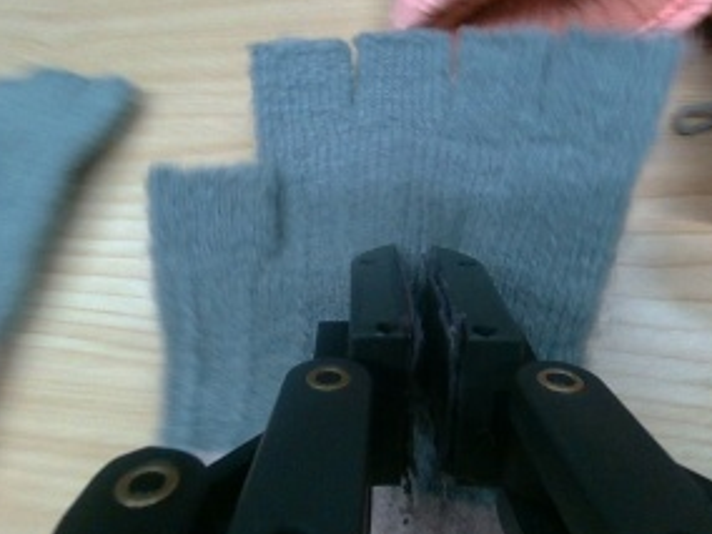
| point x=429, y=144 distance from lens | 10.7 cm. |
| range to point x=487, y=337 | 7.3 cm. |
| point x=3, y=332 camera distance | 16.2 cm. |
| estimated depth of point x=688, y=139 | 15.7 cm. |
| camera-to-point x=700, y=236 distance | 14.4 cm. |
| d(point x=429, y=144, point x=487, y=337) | 4.7 cm. |
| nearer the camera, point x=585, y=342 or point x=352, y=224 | Point x=352, y=224. |
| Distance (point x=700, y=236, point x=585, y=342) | 4.7 cm. |
